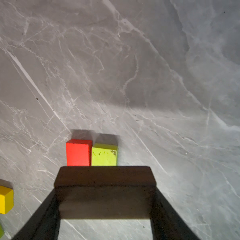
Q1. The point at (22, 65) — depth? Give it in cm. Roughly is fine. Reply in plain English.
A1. Looking through the camera, the point at (22, 65) is about 16 cm away.

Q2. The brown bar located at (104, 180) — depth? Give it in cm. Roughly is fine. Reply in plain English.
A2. Looking through the camera, the brown bar located at (104, 180) is about 8 cm away.

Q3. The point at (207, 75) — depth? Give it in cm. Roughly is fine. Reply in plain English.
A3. Looking through the camera, the point at (207, 75) is about 15 cm away.

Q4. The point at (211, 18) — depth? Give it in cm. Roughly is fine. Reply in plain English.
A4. Looking through the camera, the point at (211, 18) is about 14 cm away.

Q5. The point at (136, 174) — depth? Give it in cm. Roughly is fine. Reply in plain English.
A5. Looking through the camera, the point at (136, 174) is about 8 cm away.

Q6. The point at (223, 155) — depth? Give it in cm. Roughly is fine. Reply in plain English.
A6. Looking through the camera, the point at (223, 155) is about 16 cm away.

